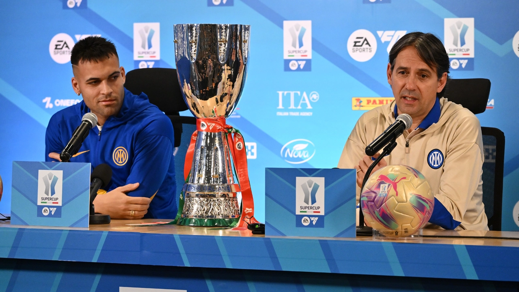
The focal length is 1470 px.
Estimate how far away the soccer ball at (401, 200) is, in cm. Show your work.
Opposite edges: (360, 200), (434, 200)
Real span across the view ≈ 22.8 cm
Span in the image = 434 - 360 = 74 px
Distance = focal length * real span / span in the image = 1470 * 22.8 / 74 = 452.9 cm
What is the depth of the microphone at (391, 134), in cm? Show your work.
Opposite edges: (369, 155), (410, 116)
Real span across the view ≈ 18.3 cm
Span in the image = sqrt((410 - 369)^2 + (155 - 116)^2) = 57 px
Distance = focal length * real span / span in the image = 1470 * 18.3 / 57 = 471.9 cm
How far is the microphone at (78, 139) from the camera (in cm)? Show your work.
Opposite edges: (94, 113), (61, 161)
Real span across the view ≈ 19.2 cm
Span in the image = sqrt((94 - 61)^2 + (161 - 113)^2) = 58 px
Distance = focal length * real span / span in the image = 1470 * 19.2 / 58 = 486.6 cm
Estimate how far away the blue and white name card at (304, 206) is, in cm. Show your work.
Opposite edges: (265, 202), (355, 202)
Real span across the view ≈ 28.2 cm
Span in the image = 355 - 265 = 90 px
Distance = focal length * real span / span in the image = 1470 * 28.2 / 90 = 460.6 cm
